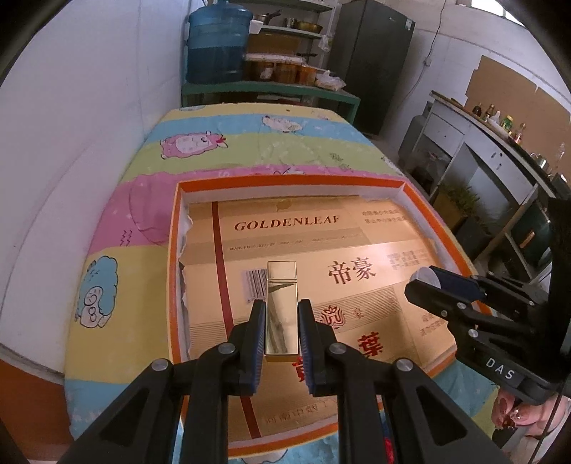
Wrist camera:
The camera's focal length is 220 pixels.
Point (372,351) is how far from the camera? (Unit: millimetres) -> About 152 millimetres from the camera.
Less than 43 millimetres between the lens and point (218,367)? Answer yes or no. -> no
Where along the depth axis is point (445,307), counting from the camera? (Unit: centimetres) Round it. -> It's 11 centimetres away.
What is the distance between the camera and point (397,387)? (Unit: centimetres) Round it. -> Depth: 5 centimetres.
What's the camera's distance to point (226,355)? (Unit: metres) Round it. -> I'd estimate 0.07 metres.
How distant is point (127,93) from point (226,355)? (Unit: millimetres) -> Looks like 418 millimetres.
